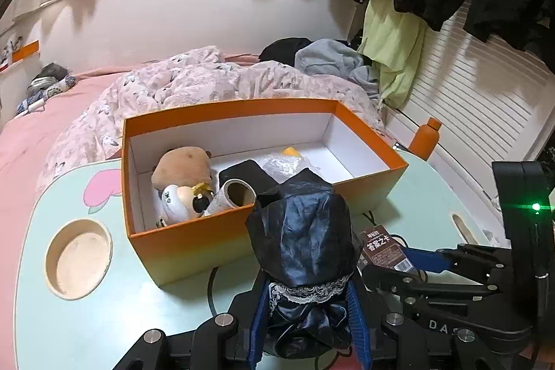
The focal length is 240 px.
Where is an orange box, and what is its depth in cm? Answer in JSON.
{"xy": [350, 156], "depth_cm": 28.6}
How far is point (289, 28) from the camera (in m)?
1.018
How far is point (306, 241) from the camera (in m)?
0.095
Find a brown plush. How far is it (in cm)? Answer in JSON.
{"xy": [184, 165], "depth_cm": 18.3}
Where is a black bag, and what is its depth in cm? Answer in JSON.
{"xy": [304, 242], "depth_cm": 9.5}
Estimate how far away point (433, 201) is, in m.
0.323
